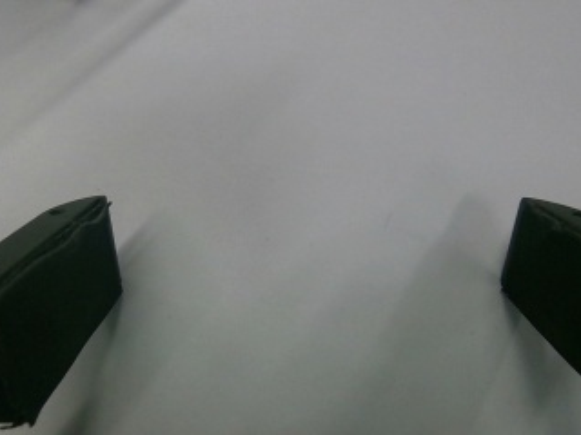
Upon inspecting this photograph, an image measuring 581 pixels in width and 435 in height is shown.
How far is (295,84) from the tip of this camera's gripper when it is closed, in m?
0.047

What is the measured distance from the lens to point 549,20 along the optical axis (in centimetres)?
13.0

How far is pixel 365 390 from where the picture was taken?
0.276 ft

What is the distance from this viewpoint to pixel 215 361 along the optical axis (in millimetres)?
85

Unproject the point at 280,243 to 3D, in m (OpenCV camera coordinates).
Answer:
(-0.002, 0.006, 0.097)

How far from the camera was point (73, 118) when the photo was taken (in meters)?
0.110

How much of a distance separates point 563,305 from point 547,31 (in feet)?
0.336

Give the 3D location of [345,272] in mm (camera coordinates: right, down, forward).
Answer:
(13, 13, 94)

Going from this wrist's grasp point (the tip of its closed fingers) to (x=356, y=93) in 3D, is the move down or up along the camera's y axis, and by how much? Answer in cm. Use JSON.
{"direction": "up", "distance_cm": 4.3}

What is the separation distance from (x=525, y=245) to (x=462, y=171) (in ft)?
0.108

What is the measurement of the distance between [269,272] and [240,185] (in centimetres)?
2.5

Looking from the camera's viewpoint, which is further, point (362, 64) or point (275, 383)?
point (362, 64)

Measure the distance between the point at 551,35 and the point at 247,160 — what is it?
10.8 cm

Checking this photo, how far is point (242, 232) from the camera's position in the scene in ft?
0.320

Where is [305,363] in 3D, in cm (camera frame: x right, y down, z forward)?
(0.3, 3.2, 8.6)

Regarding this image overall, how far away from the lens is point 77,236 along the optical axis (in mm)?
67

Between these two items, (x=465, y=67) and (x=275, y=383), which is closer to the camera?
(x=275, y=383)

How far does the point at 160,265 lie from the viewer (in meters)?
0.094

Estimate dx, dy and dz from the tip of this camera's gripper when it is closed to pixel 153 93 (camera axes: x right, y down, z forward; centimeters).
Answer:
(-4.9, -4.3, 0.2)

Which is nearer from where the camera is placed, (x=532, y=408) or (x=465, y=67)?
(x=532, y=408)

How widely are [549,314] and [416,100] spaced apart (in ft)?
0.224

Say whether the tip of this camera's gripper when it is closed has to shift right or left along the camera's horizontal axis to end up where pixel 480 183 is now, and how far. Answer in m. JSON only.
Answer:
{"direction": "right", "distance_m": 0.042}

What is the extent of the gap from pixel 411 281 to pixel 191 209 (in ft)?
0.187

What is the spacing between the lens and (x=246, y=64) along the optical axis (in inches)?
4.70

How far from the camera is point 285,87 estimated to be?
11.6 cm
